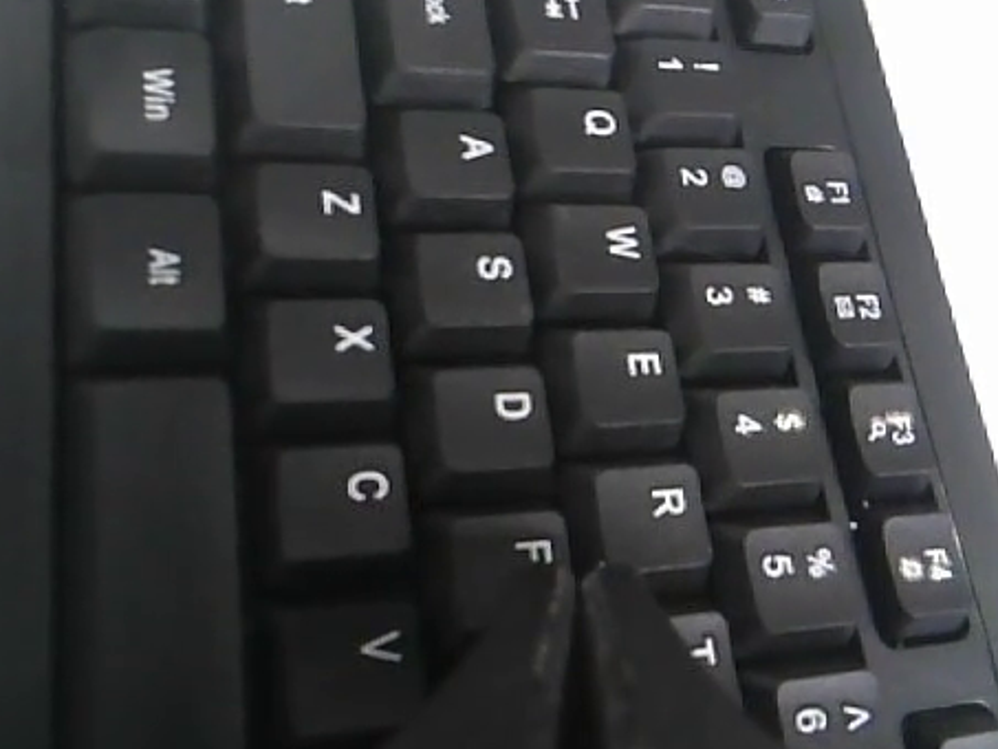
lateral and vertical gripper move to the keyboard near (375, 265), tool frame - Left by 25 mm, up by 42 mm.
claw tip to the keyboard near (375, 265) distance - 58 mm.
